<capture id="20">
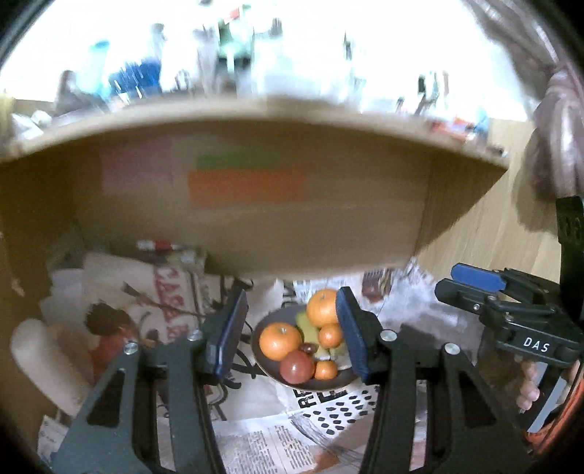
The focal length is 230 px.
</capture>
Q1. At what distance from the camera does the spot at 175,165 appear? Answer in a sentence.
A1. The spot at 175,165 lies at roughly 32.6 cm from the camera.

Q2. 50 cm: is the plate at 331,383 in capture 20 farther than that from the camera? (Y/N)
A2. N

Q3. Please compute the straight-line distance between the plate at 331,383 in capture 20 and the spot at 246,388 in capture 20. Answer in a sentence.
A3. A string stretched from the plate at 331,383 in capture 20 to the spot at 246,388 in capture 20 would measure 11.8 cm.

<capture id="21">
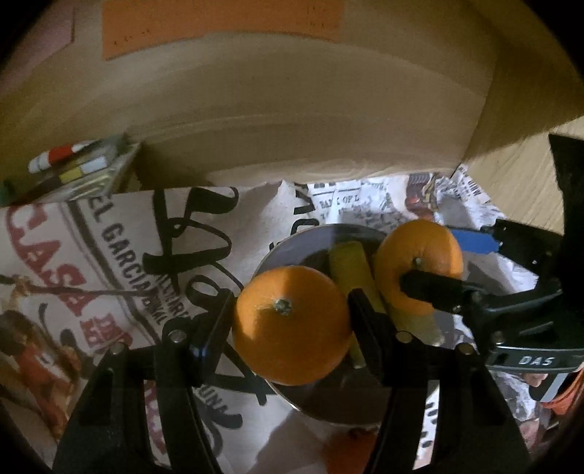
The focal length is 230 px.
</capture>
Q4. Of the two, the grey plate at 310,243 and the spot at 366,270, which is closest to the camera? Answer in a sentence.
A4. Looking at the grey plate at 310,243 and the spot at 366,270, the camera sits closer to the spot at 366,270.

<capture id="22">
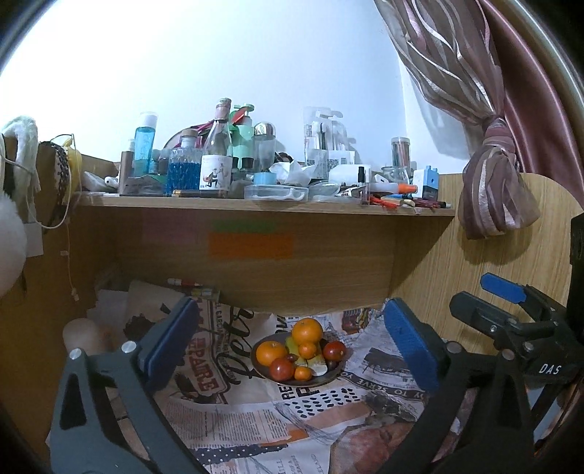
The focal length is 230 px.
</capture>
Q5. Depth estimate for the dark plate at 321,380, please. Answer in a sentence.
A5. The distance from the camera to the dark plate at 321,380 comes out to 35.9 cm.

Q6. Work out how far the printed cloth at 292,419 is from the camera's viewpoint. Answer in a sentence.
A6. From the look of it, the printed cloth at 292,419 is 27.1 cm from the camera.

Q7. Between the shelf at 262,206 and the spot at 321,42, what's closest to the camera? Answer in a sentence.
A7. Out of the shelf at 262,206 and the spot at 321,42, closest to the camera is the shelf at 262,206.

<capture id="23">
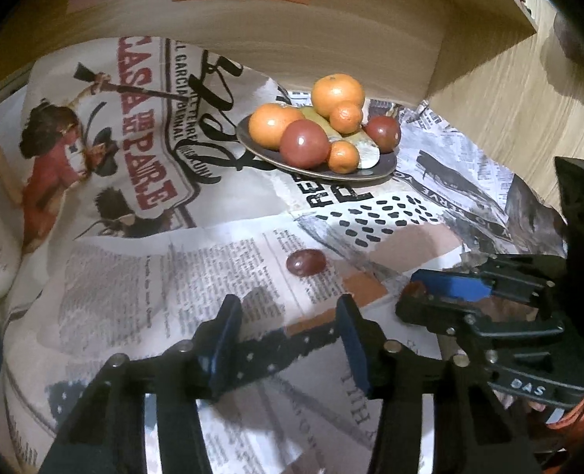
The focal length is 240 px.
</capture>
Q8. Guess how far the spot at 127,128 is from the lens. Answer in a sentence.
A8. From the lens, the spot at 127,128 is about 19.6 cm away.

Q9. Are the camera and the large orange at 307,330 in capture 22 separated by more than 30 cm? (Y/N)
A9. Y

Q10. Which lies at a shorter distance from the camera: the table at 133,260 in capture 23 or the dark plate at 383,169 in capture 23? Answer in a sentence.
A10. When the table at 133,260 in capture 23 and the dark plate at 383,169 in capture 23 are compared by distance to the camera, the closer is the table.

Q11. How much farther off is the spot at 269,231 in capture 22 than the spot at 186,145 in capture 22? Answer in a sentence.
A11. Measured from the camera, the spot at 269,231 in capture 22 sits behind the spot at 186,145 in capture 22 by 21.8 cm.

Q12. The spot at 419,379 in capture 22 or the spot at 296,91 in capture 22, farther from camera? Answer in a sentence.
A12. Comparing how far the spot at 419,379 in capture 22 and the spot at 296,91 in capture 22 are from the camera, the farther is the spot at 296,91 in capture 22.

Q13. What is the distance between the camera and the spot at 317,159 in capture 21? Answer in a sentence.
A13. Seen from the camera, the spot at 317,159 in capture 21 lies at a depth of 24.4 cm.

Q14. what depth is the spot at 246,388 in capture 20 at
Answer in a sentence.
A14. The spot at 246,388 in capture 20 sits 25.4 cm from the camera.

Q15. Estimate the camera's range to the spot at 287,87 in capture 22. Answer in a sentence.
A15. The distance between the lens and the spot at 287,87 in capture 22 is 50.4 cm.

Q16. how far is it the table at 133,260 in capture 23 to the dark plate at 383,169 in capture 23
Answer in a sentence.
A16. The actual distance between the table at 133,260 in capture 23 and the dark plate at 383,169 in capture 23 is close to 25.3 cm.

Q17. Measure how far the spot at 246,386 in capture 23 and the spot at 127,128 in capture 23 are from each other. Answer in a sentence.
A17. The distance from the spot at 246,386 in capture 23 to the spot at 127,128 in capture 23 is 26.5 cm.

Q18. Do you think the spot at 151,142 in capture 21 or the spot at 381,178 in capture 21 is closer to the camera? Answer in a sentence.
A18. Comparing the spot at 151,142 in capture 21 and the spot at 381,178 in capture 21, the smaller distance from the camera belongs to the spot at 151,142 in capture 21.

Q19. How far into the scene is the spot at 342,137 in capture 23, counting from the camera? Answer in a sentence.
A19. The camera sees the spot at 342,137 in capture 23 at a depth of 25.0 cm.

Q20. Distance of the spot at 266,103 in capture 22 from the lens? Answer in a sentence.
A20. The camera is separated from the spot at 266,103 in capture 22 by 50.0 cm.

